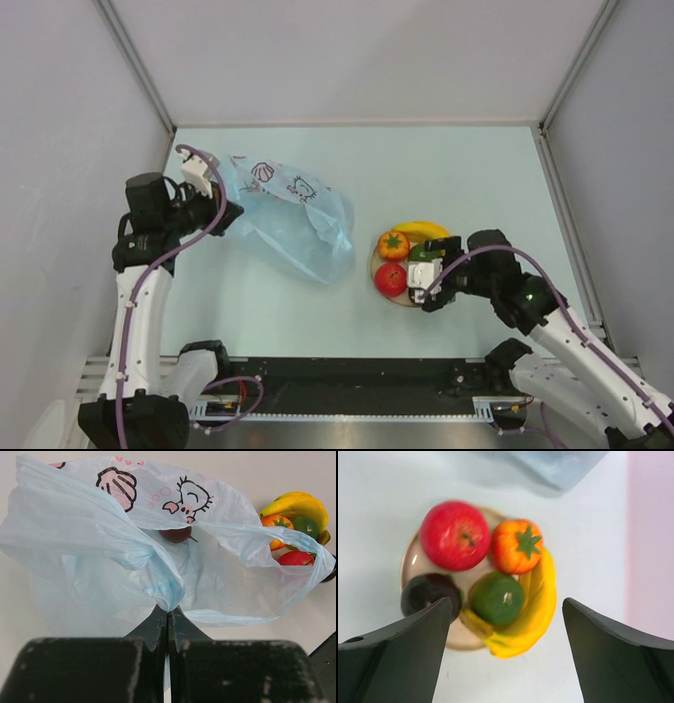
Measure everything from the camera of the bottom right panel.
Prompt: 0.16m wide hole, the green fruit seen at (x=496, y=599) pass or not
Write 1 for yes and 0 for no.
Response: 1

Prompt: 0.05m wide hole, the red apple seen at (x=454, y=535) pass or not
Write 1 for yes and 0 for no.
Response: 0

Prompt: I'm trying to tell which is farther from the camera, the yellow banana seen at (x=540, y=603) or the red apple seen at (x=454, y=535).
Response: The yellow banana.

Prompt: what depth is the orange-red fruit seen at (x=516, y=546) at
A rough figure will do.
Response: Roughly 0.26m.

